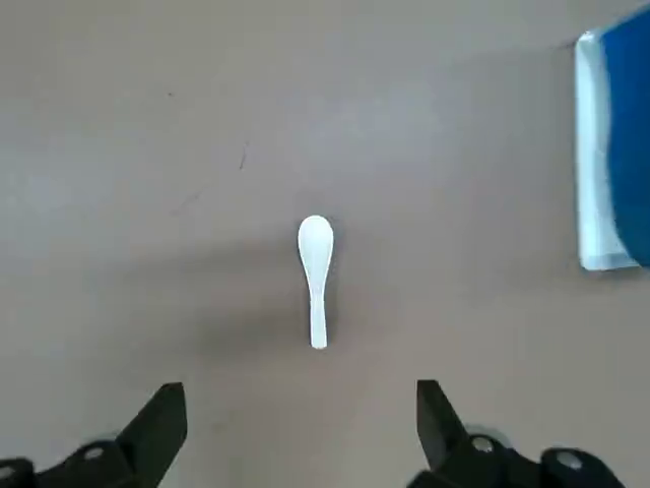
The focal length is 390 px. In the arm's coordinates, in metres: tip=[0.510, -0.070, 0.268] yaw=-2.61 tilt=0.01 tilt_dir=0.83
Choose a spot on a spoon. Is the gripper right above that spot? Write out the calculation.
Spoon: at (315, 233)
Where the gripper would land: (321, 270)
Offset right in the image ≈ -0.005 m
Offset up in the image ≈ 0.038 m
Image right, in the arm's axes = (cos(yaw), sin(yaw)) = (cos(-2.61), sin(-2.61)) = (-0.862, -0.507)
Image up, in the arm's axes = (-sin(yaw), cos(yaw)) = (0.507, -0.862)
Move = offset right · image right + offset up · image up = -0.005 · (-0.862, -0.507) + 0.038 · (0.507, -0.862) = (0.024, -0.030) m
Goal = tip + move = (0.510, -0.070) + (0.024, -0.030) = (0.534, -0.100) m
Distance to move = √(0.024² + (-0.030)²) = 0.038 m
Lined up (within 0.02 m)? 0.038 ≥ 0.02, so no
